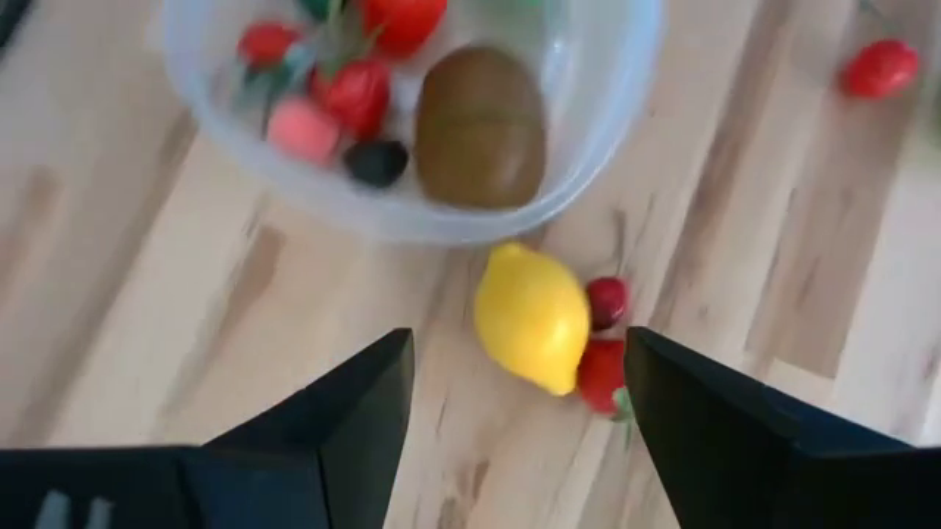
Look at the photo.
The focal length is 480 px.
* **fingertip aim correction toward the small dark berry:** left 51 millimetres / up 28 millimetres
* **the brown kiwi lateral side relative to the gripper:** left
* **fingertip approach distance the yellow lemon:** 56 millimetres
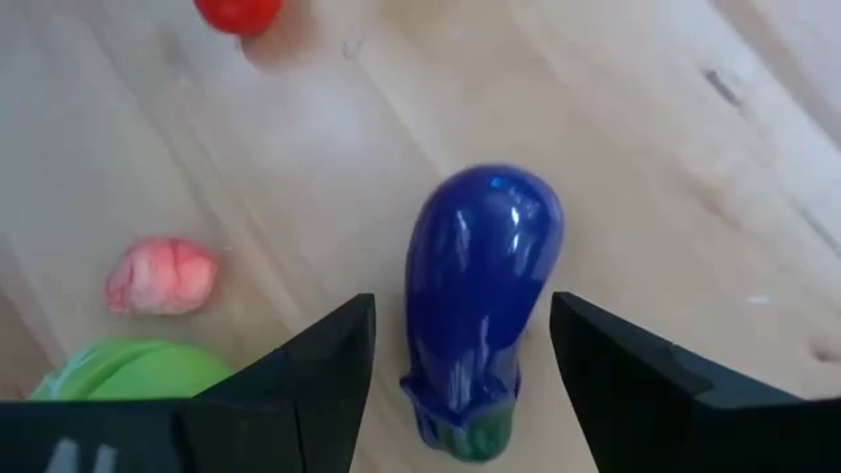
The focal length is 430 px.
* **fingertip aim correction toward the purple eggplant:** right 1 millimetre / up 13 millimetres
